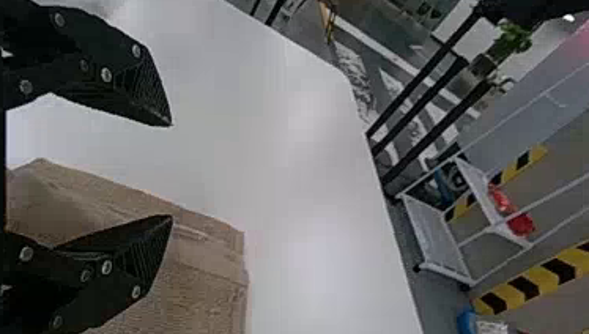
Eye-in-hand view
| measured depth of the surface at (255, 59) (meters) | 0.62 |
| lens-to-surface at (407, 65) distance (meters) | 5.99 |
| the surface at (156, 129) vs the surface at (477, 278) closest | surface at (156, 129) |
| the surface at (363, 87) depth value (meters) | 3.76 |
